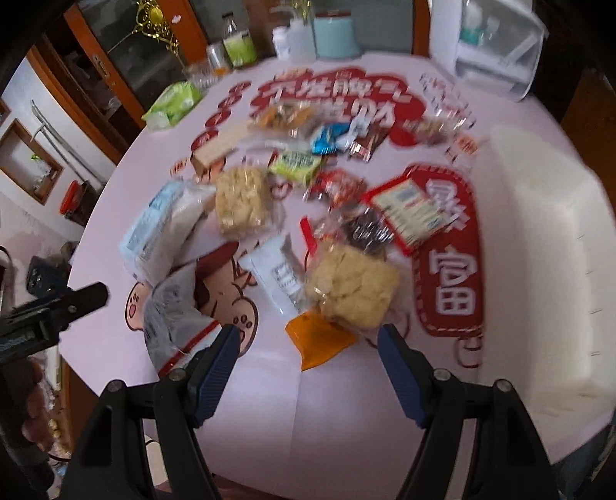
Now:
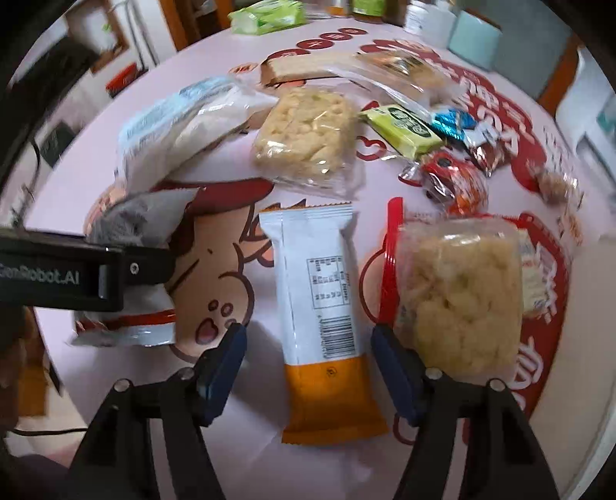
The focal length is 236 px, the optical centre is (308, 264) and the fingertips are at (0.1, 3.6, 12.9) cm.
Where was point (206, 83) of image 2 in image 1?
[163, 192]
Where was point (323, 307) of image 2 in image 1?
[287, 289]
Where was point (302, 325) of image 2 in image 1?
[282, 303]
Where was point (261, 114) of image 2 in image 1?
[210, 200]
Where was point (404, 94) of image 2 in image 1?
[287, 140]
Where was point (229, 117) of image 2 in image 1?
[192, 212]
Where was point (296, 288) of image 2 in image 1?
[271, 287]
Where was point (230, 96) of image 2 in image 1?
[186, 198]
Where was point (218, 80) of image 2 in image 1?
[170, 188]
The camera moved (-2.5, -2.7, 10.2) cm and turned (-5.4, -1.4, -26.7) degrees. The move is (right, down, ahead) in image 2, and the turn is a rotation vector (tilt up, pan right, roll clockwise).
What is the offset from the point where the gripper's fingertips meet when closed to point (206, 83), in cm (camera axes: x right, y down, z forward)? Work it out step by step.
Match in image 1: (163, 192)
Lens distortion: too large to triangulate
Estimated depth ≈ 16.4 cm
Right of the camera ≈ -10.1 cm
Down from the camera ≈ -17.9 cm
From the fingertips = (right, down, depth) − fingertips = (-10.1, -17.9, 16.4) − (0.1, 3.6, 12.9) = (-10.2, -21.5, 3.5) cm
Between the fingers? no
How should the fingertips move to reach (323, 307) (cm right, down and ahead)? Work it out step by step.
Match in image 1: (287, 289)
Lens distortion: small
Without the rotation = (287, 289) rotated by (5.4, 1.4, 26.7) degrees = (289, 257)
Parallax in y = 257 − 307 = -50 px
Pixels from centre = 257 − 264 = -7 px
Depth = (focal length × move down − pixels from centre × move ahead) / parallax = (236 × (-2.7) − (-7) × 10.2) / (-50) = (-637.2 − (-71.4)) / (-50) = -565.8 / (-50) = 11.3 cm
Right of the camera = (x − centre x) × depth / focal length = (323 − 308) × 11.3 / 236 = 0.7 cm
Down from the camera = (y − centre y) × depth / focal length = (307 − 264) × 11.3 / 236 = 2.1 cm
From the fingertips = (right, down, depth) − fingertips = (0.7, 2.1, 11.3) − (0.1, 3.6, 12.9) = (0.6, -1.5, -1.6) cm
Between the fingers? no
